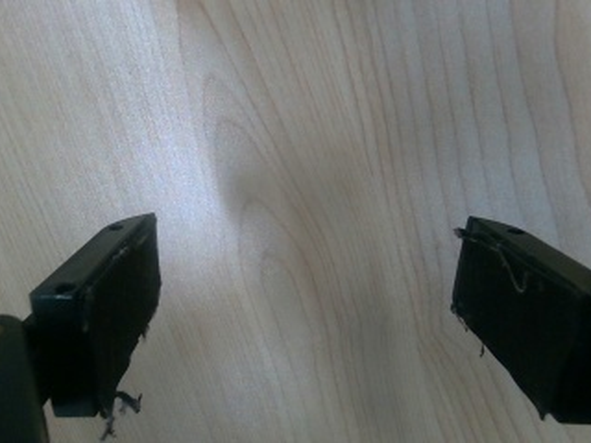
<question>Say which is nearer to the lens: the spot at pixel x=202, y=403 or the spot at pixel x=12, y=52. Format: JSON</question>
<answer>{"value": "spot at pixel x=12, y=52"}</answer>
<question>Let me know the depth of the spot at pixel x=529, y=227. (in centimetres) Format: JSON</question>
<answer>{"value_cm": 15.0}</answer>
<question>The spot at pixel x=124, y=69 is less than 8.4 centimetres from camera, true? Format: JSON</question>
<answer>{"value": false}</answer>
